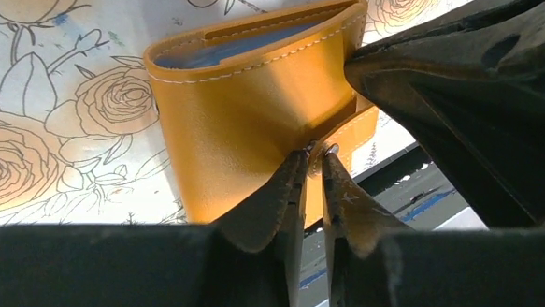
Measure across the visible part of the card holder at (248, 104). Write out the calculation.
True size ≈ 6.5 cm
Opposite edges: (164, 135), (350, 87)
Apparent size = sqrt((350 - 164)^2 + (135 - 87)^2) = 192 px
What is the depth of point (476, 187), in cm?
11.5
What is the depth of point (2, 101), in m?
0.101
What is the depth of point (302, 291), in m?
0.288
